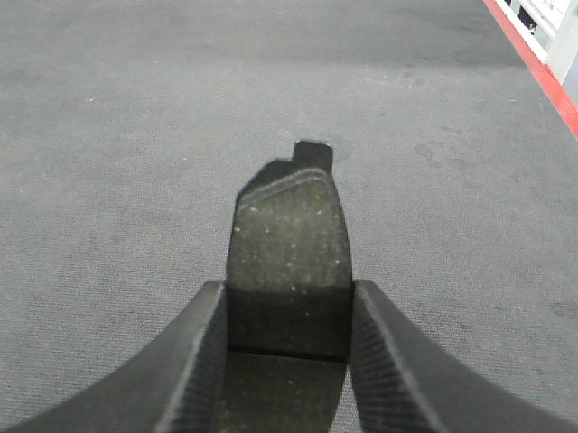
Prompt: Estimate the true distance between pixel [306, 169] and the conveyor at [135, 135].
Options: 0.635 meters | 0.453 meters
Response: 0.453 meters

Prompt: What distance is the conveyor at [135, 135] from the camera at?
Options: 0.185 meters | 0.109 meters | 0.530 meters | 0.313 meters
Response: 0.530 meters

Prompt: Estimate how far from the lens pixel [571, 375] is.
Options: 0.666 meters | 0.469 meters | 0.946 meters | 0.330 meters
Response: 0.330 meters

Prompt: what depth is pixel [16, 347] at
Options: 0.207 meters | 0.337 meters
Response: 0.337 meters

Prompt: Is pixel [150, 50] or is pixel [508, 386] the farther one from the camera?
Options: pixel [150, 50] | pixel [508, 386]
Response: pixel [150, 50]

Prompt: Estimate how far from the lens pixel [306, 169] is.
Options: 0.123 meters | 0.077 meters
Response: 0.123 meters

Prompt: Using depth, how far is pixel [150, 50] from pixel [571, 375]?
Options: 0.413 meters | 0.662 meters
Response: 0.662 meters

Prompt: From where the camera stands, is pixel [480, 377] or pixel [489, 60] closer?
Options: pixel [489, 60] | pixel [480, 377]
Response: pixel [480, 377]

